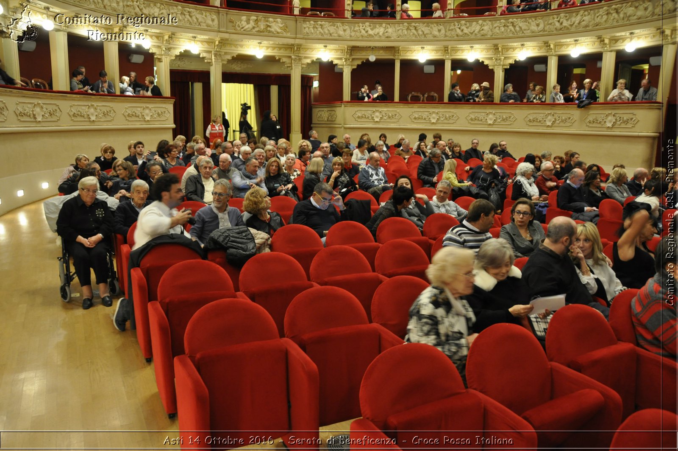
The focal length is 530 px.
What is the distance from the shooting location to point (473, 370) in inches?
91.3

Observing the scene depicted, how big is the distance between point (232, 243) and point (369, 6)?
50.3ft

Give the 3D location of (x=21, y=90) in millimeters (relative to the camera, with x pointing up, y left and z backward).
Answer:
(2314, 5429, -8992)

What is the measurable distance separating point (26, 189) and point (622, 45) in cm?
1437

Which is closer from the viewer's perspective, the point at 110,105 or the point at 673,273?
the point at 673,273

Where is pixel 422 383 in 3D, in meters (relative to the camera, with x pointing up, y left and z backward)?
(-0.64, -0.34, -2.12)

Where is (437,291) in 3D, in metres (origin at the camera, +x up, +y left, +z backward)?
(-0.30, -0.45, -2.43)

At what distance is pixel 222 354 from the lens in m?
2.45

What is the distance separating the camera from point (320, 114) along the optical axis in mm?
18062

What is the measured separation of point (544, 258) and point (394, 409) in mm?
1509

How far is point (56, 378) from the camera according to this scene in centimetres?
344

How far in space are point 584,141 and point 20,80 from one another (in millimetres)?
12825

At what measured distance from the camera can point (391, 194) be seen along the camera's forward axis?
21.5 feet

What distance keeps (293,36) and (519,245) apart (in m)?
13.9

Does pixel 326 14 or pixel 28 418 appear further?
pixel 326 14

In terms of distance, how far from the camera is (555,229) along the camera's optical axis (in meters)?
3.06

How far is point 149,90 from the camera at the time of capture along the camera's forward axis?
1357 centimetres

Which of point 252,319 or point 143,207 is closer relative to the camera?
point 252,319

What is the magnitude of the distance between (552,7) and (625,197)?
36.3 ft

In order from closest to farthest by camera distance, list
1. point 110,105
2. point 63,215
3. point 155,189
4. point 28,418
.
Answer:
point 28,418
point 155,189
point 63,215
point 110,105

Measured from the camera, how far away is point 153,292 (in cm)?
367

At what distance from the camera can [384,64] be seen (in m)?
19.8

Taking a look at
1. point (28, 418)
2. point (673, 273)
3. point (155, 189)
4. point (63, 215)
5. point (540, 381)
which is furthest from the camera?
point (63, 215)
